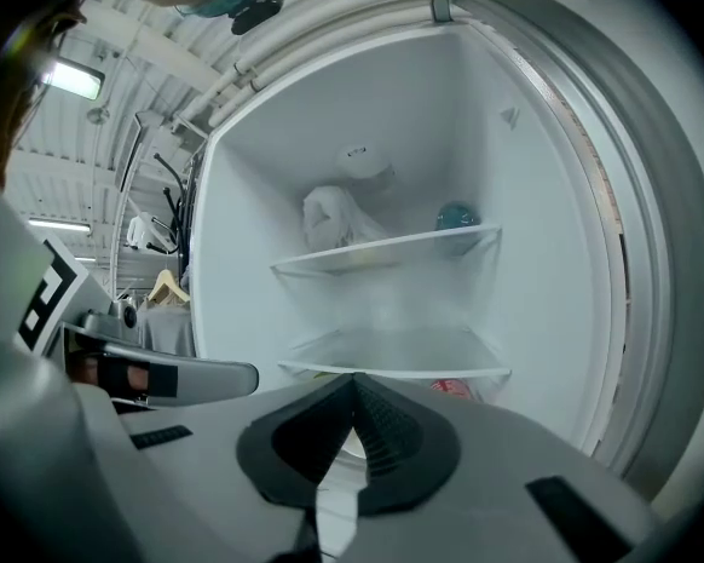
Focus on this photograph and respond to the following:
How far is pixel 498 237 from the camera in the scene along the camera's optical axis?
218mm

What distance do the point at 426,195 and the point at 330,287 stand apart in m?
0.391

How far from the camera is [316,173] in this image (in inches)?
15.06

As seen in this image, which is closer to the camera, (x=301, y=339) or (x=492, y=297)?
(x=492, y=297)

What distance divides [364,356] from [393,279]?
0.266 metres

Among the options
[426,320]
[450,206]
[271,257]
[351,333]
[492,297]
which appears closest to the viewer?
[492,297]

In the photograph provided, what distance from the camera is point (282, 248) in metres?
0.396

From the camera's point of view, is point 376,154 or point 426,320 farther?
point 426,320

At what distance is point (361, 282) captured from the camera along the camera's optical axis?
574 millimetres

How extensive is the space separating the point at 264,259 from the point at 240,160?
20.5cm

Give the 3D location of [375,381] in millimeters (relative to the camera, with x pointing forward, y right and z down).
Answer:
(91, 13, 55)

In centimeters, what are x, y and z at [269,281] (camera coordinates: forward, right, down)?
(35.3, -16.8, -0.1)

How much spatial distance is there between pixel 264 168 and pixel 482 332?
568 mm

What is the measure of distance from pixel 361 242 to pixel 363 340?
0.310 meters

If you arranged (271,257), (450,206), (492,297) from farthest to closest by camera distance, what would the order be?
1. (271,257)
2. (450,206)
3. (492,297)

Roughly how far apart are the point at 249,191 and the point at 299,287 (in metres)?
0.239

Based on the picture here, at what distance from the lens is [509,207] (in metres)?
0.175

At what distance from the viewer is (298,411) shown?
0.063 meters

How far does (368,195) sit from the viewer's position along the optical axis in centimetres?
47.6

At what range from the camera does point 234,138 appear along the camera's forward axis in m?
0.251

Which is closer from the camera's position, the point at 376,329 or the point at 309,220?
the point at 309,220

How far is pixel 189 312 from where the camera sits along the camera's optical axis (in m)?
0.446

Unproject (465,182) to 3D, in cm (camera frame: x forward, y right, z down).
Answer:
(30.4, 22.1, -19.8)
